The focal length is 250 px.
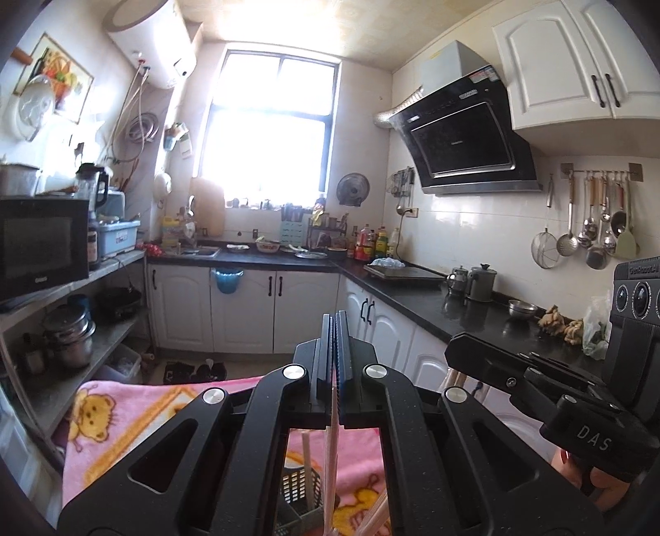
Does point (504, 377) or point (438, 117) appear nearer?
point (504, 377)

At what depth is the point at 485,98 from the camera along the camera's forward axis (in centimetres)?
77.0

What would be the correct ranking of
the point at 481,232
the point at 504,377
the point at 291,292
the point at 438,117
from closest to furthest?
the point at 504,377 → the point at 438,117 → the point at 481,232 → the point at 291,292

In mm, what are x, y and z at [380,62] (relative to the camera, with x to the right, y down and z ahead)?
(513, -1995, 1918)

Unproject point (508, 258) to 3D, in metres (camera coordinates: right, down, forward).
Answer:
(0.880, -0.023, 1.024)

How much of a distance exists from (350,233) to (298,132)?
1.020m

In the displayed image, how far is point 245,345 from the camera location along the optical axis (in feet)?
5.124

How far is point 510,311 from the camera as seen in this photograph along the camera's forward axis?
80.9 centimetres

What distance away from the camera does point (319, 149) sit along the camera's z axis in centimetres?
212.3

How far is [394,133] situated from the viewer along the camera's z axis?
2.076m

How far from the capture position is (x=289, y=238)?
6.659 ft

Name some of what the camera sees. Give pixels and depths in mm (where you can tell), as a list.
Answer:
- black counter (453, 305): 977 mm
- pale chopstick (330, 470)
- grey slotted utensil holder (298, 500)
- pink blanket (123, 420)

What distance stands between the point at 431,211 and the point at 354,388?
174.9cm

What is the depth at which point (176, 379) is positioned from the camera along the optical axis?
48.05 inches

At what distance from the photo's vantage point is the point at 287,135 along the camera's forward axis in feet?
6.634

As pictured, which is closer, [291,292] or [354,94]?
[291,292]

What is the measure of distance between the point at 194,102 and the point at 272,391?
2.370 metres

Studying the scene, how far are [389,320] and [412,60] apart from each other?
2313 mm
